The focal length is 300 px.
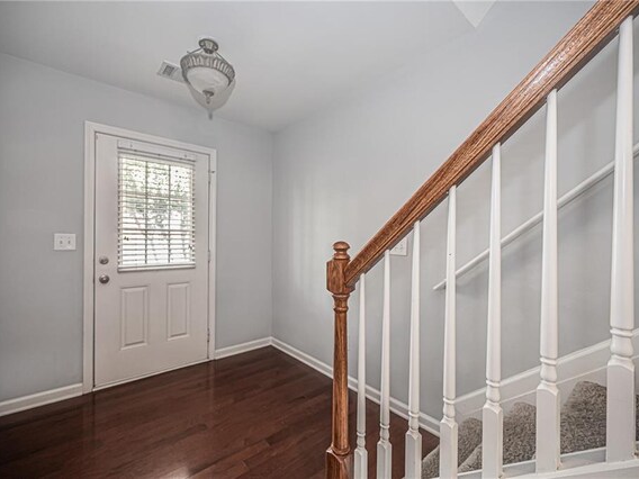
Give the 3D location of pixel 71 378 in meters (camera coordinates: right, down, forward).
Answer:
(-1.89, 1.05, 2.14)

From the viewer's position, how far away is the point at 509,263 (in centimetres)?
159

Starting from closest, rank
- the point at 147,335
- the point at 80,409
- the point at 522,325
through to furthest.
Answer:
1. the point at 522,325
2. the point at 80,409
3. the point at 147,335

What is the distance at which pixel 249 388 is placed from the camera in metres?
2.35

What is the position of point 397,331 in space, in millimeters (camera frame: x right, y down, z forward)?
(532, 634, 2080)

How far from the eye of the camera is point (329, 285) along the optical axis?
1.17 meters

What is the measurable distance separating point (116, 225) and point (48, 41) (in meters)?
1.27

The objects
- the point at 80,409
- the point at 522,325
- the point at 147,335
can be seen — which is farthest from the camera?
the point at 147,335

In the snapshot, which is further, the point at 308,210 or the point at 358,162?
the point at 308,210

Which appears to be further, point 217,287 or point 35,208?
point 217,287

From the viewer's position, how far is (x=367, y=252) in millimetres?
1052

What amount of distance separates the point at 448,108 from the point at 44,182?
9.21 ft

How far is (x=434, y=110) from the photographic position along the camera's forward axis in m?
1.94

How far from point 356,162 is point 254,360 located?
2.09m

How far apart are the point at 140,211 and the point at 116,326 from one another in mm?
963

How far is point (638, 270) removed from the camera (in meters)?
1.26

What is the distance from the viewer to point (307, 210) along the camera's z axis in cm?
286

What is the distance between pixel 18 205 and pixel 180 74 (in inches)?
57.4

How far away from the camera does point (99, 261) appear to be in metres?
2.25

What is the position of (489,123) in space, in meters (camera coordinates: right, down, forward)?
(0.43, -0.29, 0.78)

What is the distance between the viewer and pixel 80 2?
151cm

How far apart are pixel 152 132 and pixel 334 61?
1646 mm

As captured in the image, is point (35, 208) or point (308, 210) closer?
point (35, 208)
